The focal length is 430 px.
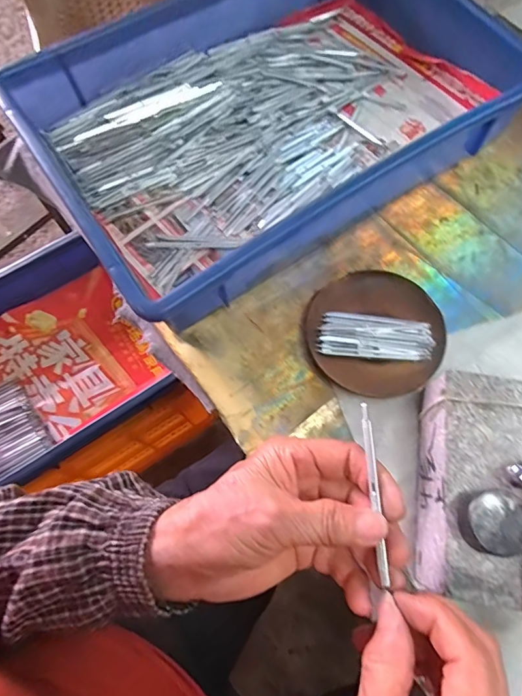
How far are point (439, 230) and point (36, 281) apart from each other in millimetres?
580

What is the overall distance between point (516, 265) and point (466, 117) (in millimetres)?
138

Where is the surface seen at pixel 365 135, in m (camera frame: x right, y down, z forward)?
(0.110, -0.219, 0.447)

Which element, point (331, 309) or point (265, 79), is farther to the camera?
point (265, 79)

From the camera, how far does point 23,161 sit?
48.2 cm

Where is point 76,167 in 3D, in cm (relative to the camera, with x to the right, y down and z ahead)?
(-17.7, -17.3, 43.7)

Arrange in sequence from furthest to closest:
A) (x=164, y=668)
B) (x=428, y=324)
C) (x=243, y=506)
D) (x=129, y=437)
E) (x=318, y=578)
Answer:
(x=129, y=437), (x=318, y=578), (x=428, y=324), (x=164, y=668), (x=243, y=506)

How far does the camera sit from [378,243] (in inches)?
16.05

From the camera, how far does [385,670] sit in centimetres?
17.3

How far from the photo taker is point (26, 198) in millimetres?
1152

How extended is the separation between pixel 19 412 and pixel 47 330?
0.13 meters

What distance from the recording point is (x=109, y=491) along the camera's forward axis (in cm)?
24.2

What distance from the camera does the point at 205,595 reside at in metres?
0.22

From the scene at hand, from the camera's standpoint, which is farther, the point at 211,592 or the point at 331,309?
the point at 331,309

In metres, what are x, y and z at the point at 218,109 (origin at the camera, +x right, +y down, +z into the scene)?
(-0.040, -0.234, 0.437)

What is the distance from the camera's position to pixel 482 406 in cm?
28.4

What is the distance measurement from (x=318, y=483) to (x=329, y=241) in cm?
24.9

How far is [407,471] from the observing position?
32.2 cm

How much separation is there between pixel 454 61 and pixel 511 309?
0.28 m

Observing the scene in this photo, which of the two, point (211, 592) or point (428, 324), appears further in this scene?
point (428, 324)

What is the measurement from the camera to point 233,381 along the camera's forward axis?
0.36 meters

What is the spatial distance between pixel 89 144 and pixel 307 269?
0.813 feet

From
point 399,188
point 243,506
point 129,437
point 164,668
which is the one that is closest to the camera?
point 243,506
